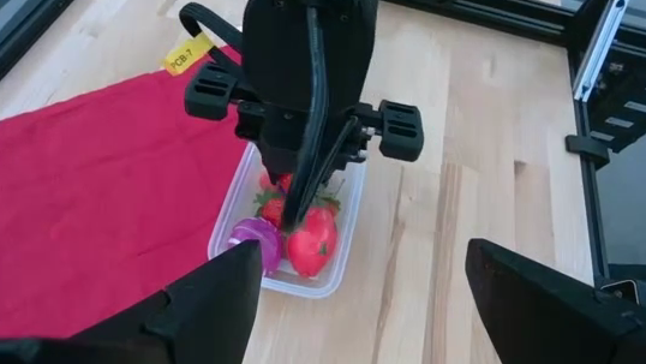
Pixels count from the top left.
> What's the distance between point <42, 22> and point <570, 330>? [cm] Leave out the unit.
64.4
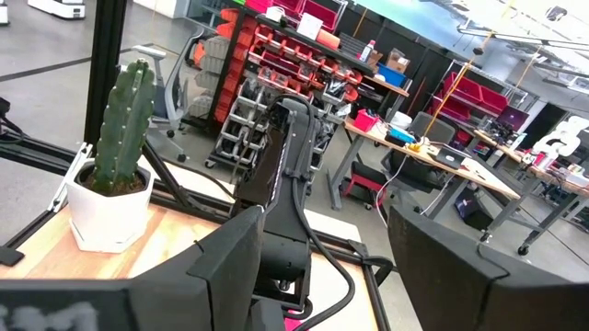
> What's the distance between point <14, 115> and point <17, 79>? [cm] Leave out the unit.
61.9
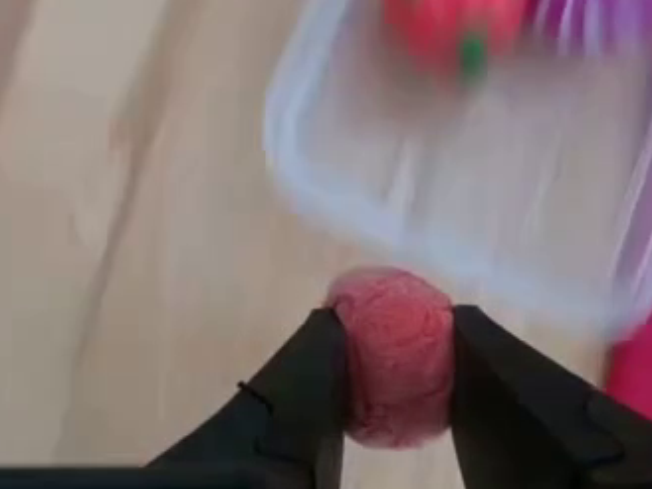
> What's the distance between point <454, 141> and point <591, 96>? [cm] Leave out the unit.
6.0
